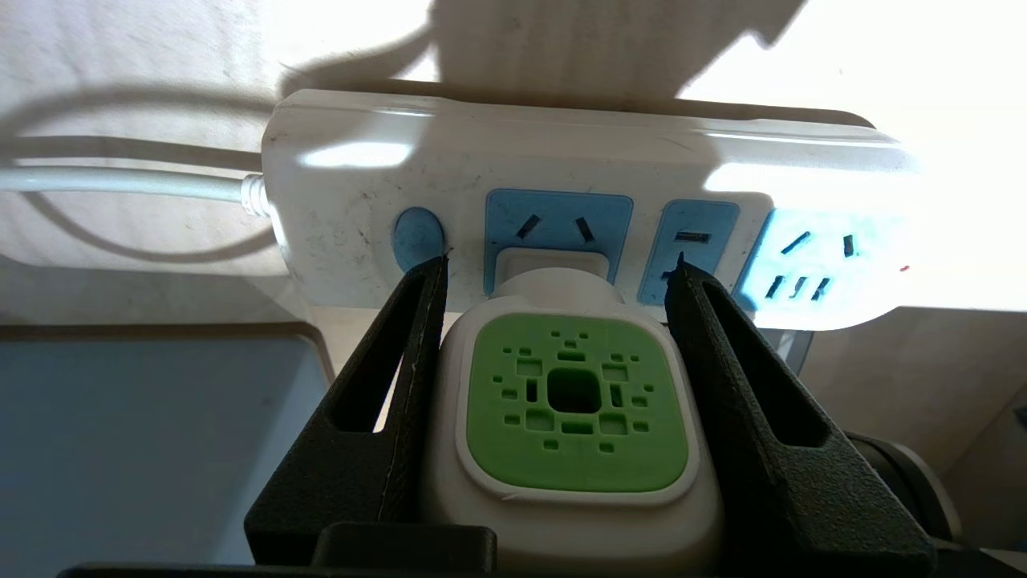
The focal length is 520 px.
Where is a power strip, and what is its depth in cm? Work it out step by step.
Pixel: (775, 197)
Edge pixels: (268, 194), (907, 231)
Span in pixels = √((907 − 268)² + (231 − 194)²) = 640 px
Actual span ≈ 15.0 cm
Distance from the camera = focal length × actual span / span in pixels = 520 × 15.0 / 640 = 12.2 cm
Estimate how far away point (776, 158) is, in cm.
11.5
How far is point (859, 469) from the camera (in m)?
0.067
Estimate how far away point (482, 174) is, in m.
0.113
